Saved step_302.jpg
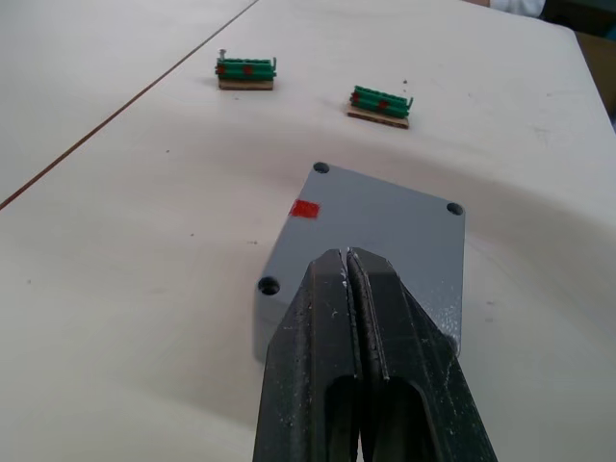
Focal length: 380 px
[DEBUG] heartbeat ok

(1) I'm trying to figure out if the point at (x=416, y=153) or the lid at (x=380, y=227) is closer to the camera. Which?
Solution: lid at (x=380, y=227)
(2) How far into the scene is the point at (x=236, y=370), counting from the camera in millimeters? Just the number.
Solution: 161
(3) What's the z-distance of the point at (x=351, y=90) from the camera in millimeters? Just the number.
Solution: 329
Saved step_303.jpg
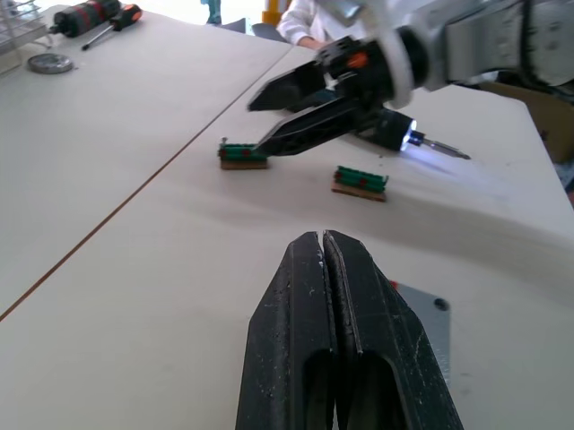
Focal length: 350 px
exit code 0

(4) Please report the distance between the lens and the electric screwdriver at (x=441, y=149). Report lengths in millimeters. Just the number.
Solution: 399
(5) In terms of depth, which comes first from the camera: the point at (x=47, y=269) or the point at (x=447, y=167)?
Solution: point at (x=47, y=269)
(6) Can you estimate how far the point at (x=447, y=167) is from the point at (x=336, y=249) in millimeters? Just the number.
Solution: 351
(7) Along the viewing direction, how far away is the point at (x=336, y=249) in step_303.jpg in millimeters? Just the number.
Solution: 80
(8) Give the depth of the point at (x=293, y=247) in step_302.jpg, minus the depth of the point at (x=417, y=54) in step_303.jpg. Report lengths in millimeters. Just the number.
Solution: -113
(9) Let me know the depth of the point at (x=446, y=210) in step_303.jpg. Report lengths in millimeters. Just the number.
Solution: 326
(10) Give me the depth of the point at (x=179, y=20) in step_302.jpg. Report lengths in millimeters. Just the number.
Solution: 367
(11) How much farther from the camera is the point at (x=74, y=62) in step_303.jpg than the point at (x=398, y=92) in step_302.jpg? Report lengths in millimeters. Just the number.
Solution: 113
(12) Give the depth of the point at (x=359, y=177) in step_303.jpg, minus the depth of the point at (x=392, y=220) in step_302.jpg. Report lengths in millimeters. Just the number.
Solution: 165
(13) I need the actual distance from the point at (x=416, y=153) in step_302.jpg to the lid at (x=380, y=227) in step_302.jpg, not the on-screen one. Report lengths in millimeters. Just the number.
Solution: 151
